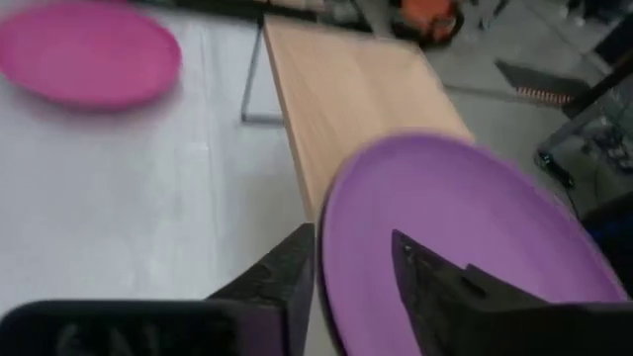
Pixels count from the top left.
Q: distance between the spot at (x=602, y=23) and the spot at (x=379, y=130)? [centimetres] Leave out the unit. 582.7
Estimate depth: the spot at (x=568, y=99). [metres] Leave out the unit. 3.047
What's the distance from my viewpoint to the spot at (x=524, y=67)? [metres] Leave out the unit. 3.109
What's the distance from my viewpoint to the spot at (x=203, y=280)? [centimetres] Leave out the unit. 30.3
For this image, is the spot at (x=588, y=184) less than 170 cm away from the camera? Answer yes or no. no
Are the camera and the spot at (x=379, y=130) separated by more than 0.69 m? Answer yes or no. no
